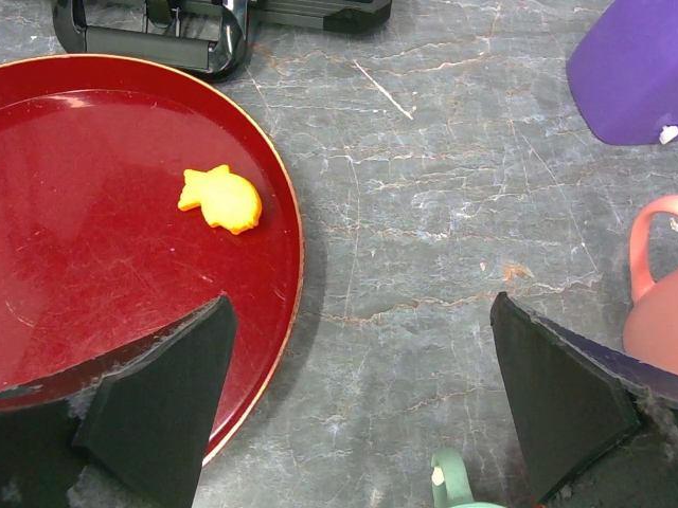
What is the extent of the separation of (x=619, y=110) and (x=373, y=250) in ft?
0.644

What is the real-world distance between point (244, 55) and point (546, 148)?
0.754 ft

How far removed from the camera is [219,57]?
32.9 cm

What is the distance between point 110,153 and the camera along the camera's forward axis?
322mm

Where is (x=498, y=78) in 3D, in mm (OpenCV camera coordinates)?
(124, -137, 348)

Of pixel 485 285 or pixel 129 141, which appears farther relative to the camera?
pixel 129 141

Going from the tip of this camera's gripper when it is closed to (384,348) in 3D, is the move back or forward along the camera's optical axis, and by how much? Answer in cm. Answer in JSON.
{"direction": "forward", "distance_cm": 12.8}

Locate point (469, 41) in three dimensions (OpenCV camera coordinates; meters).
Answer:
(0.106, -0.171, 0.361)

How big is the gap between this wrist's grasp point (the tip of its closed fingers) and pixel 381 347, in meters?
0.135

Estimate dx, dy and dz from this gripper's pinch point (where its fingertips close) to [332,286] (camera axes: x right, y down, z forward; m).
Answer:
(-0.012, 0.003, 0.142)

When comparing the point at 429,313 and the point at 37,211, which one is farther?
the point at 37,211

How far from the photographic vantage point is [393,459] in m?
0.255

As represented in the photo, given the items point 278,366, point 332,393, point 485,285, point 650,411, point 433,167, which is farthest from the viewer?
point 433,167

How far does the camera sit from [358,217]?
308 millimetres

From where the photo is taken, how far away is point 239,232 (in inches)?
11.62

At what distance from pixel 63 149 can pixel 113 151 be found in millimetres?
34

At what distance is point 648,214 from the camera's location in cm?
23.2

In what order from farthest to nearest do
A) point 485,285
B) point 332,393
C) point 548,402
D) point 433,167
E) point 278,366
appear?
1. point 433,167
2. point 485,285
3. point 332,393
4. point 278,366
5. point 548,402

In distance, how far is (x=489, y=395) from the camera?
266 millimetres

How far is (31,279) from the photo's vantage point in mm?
291

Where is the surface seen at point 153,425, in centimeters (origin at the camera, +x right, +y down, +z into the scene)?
(-3.7, 3.5, 9.4)

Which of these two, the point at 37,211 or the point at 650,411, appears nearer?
the point at 650,411

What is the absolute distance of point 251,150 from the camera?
1.033 feet

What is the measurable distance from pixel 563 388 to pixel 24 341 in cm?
29.6

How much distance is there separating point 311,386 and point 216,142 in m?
0.178

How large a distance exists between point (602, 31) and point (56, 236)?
39.2 centimetres

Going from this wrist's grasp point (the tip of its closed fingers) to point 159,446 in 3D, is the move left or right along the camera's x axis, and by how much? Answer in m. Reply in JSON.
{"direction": "left", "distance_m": 0.045}
